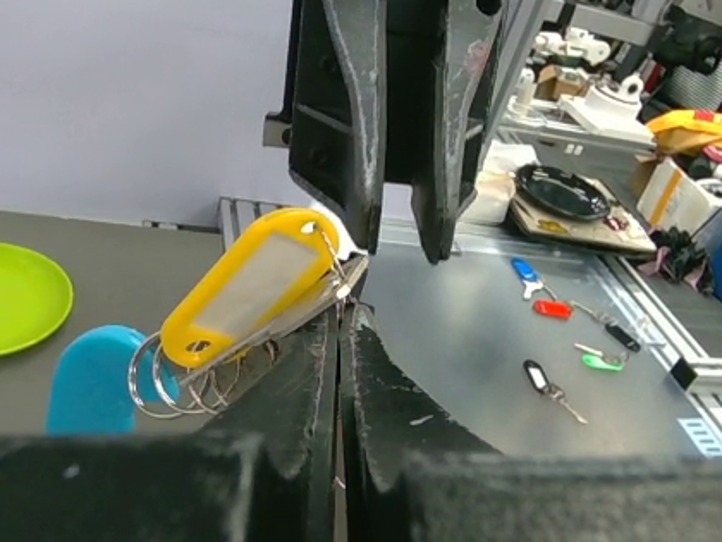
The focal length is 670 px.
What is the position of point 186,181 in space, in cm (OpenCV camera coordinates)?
(-20.8, -10.7, 78.8)

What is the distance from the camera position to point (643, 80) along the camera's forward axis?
1401 mm

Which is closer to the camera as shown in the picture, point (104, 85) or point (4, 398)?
point (4, 398)

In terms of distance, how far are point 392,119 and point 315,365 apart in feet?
0.443

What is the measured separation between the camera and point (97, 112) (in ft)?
2.323

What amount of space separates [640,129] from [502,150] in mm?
587

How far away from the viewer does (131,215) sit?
79.4 centimetres

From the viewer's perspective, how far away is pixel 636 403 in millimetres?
739

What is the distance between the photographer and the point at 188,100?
0.728 metres

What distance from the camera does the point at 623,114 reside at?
55.78 inches

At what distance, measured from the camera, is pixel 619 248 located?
3.221 feet

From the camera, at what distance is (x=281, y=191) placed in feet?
2.765

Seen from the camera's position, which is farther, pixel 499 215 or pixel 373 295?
pixel 499 215

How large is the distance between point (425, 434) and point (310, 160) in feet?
0.474

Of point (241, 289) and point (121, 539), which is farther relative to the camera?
point (241, 289)

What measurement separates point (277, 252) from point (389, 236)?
2.410 feet

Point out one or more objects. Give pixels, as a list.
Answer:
- thin silvery wire keyring (191, 382)

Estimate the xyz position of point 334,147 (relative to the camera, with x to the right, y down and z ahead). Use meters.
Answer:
(-0.008, -0.038, 0.203)
